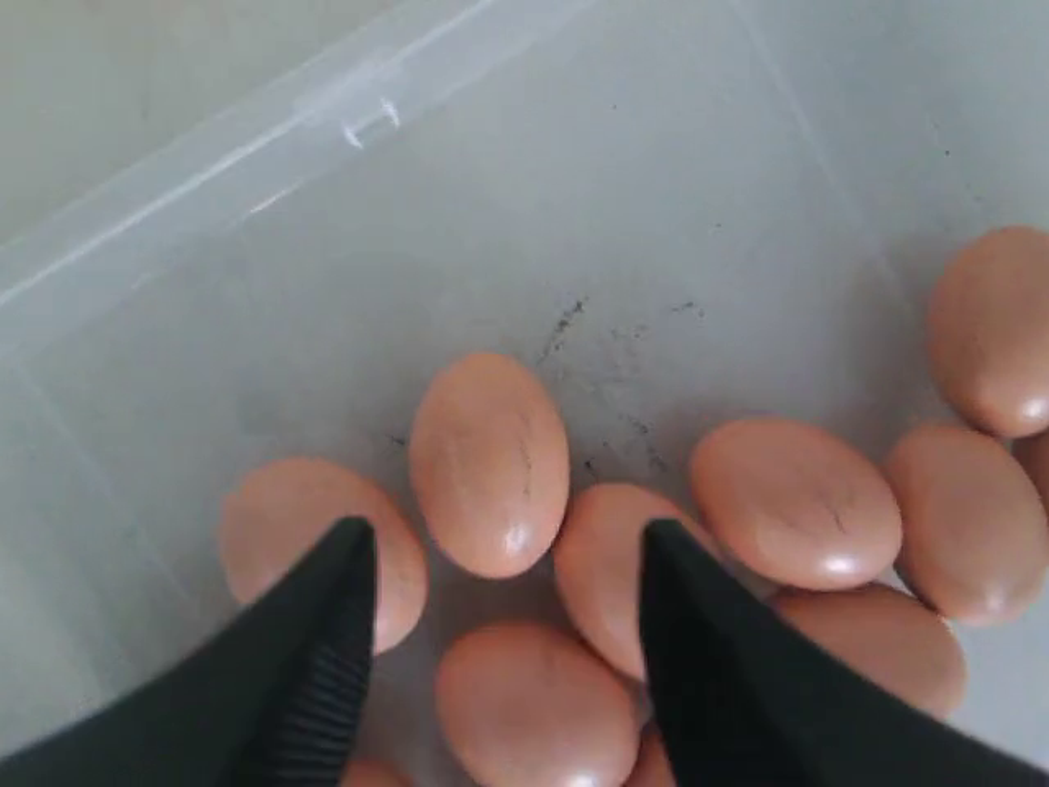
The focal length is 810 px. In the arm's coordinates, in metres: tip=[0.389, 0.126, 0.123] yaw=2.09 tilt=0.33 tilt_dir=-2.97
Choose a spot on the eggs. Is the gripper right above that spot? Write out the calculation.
Eggs: pixel (490, 466)
Going straight down, the gripper lands at: (477, 475)
Error right in the picture ≈ 0.003 m
Error up in the picture ≈ 0.002 m
Picture right, in the arm's axes = (cos(yaw), sin(yaw)) = (cos(2.09), sin(2.09)) = (-0.496, 0.868)
Picture up, in the arm's axes = (-sin(yaw), cos(yaw)) = (-0.868, -0.496)
Move = error right · picture right + error up · picture up = 0.003 · (-0.496, 0.868) + 0.002 · (-0.868, -0.496) = (-0.003, 0.002) m
Target = tip + move = (0.389, 0.126) + (-0.003, 0.002) = (0.386, 0.128) m
Length of the move = √((-0.003)² + 0.002²) = 0.004 m
Lined up (within 0.02 m)? 0.004 < 0.02, so yes
